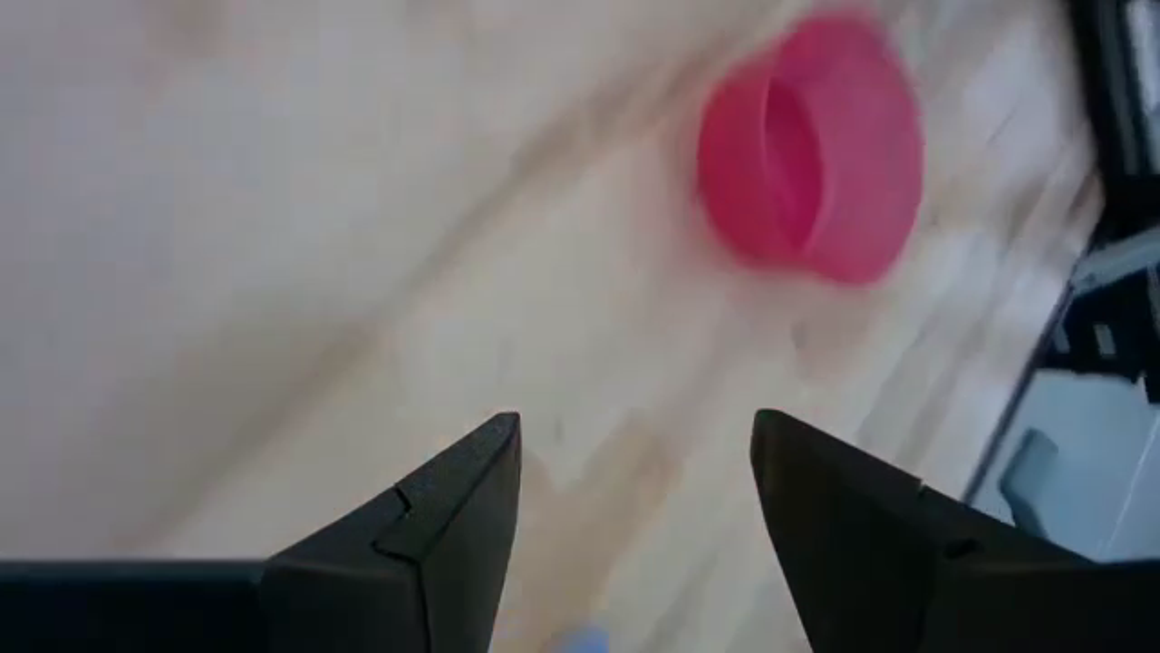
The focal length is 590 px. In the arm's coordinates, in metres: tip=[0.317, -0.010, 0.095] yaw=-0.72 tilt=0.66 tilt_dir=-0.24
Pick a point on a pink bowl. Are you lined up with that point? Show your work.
Pink bowl: pixel (811, 147)
Where the gripper would land if it went straight down: (435, 373)
Offset right in the image: about 0.203 m
Offset up in the image: about 0.102 m
Image right, in the arm's axes = (cos(yaw), sin(yaw)) = (cos(-0.72), sin(-0.72)) = (0.752, -0.659)
Image up, in the arm's axes = (-sin(yaw), cos(yaw)) = (0.659, 0.752)
Move = offset right * image right + offset up * image up = 0.203 * (0.752, -0.659) + 0.102 * (0.659, 0.752) = (0.220, -0.057) m
New position = tip + move = (0.317, -0.010) + (0.220, -0.057) = (0.537, -0.067) m
Distance to move = sqrt(0.220^2 + (-0.057)^2) = 0.227 m
Lined up (within 0.02 m)? 0.227 >= 0.02, so no
